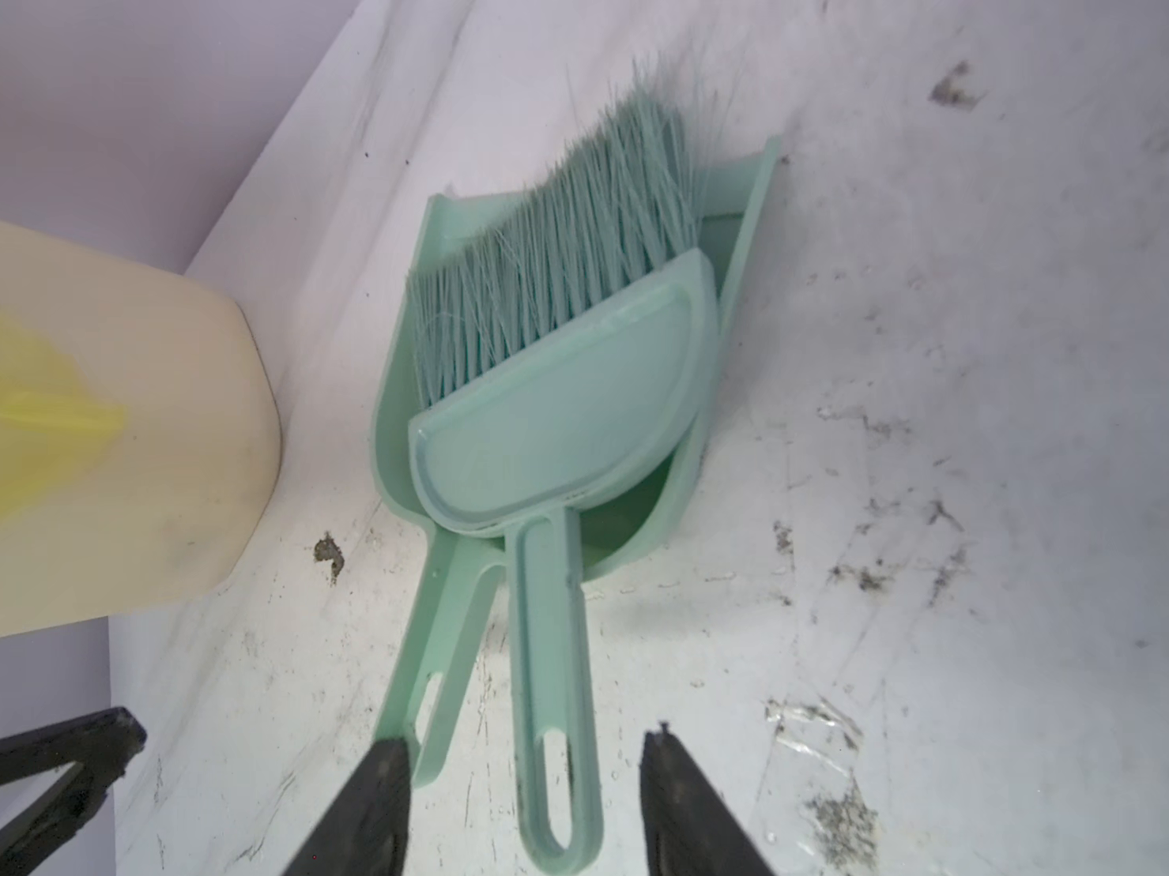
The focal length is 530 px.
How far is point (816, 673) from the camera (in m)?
0.139
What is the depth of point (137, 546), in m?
0.305
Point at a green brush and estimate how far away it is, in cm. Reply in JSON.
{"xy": [567, 313], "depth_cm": 16.7}
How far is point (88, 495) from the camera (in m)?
0.265
